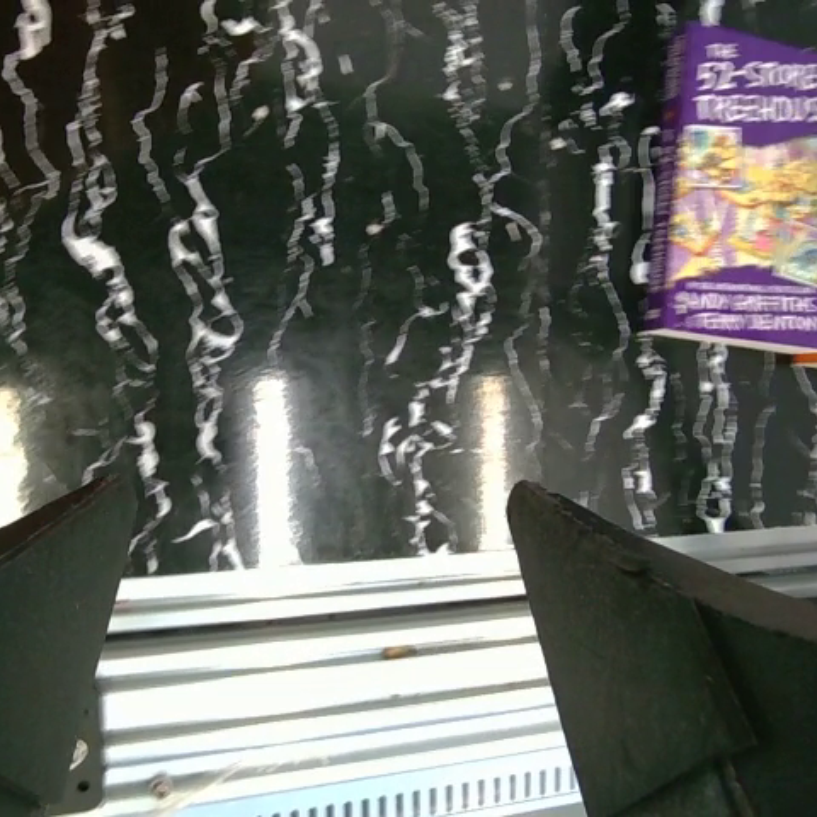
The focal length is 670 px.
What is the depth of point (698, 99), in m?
0.418
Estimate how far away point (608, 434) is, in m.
0.433
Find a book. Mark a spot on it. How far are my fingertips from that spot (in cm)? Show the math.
Where the fingertips would meet: at (320, 501), depth ≈ 14.9 cm
Book: at (753, 188), depth ≈ 42.9 cm
Forward = object depth - fingertip depth = 42.9 - 14.9 = 28.0 cm
Right of the fingertips ≈ 27.9 cm
Down from the fingertips ≈ -16.8 cm
Total distance = sqrt(forward^2 + right^2 + down^2) = sqrt(28.0^2 + 27.9^2 + (-16.8)^2) = 42.9 cm
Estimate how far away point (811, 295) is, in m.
0.439
